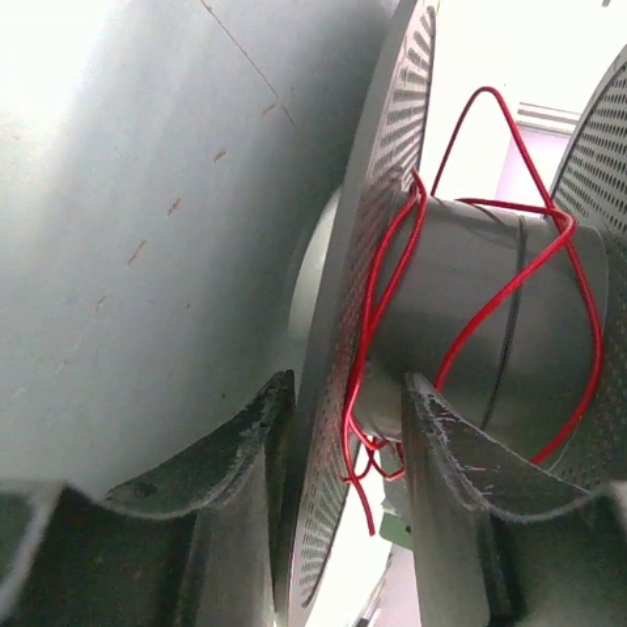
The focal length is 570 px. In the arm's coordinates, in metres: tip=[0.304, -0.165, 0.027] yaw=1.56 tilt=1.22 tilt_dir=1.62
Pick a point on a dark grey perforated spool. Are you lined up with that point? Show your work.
Dark grey perforated spool: pixel (350, 241)
Spot straight below the gripper: (350, 386)
Gap right in the image ≈ -0.005 m
Gap up in the image ≈ 0.053 m
Image right, in the arm's axes = (cos(yaw), sin(yaw)) = (cos(1.56), sin(1.56)) = (0.011, 1.000)
Image up, in the arm's axes = (-sin(yaw), cos(yaw)) = (-1.000, 0.011)
Move = gap right * image right + gap up * image up = -0.005 * (0.011, 1.000) + 0.053 * (-1.000, 0.011) = (-0.053, -0.004) m
Goal = tip + move = (0.304, -0.165) + (-0.053, -0.004) = (0.251, -0.169) m
Length of the move = sqrt((-0.053)^2 + (-0.004)^2) = 0.053 m
Lined up (within 0.02 m)? 0.053 >= 0.02, so no
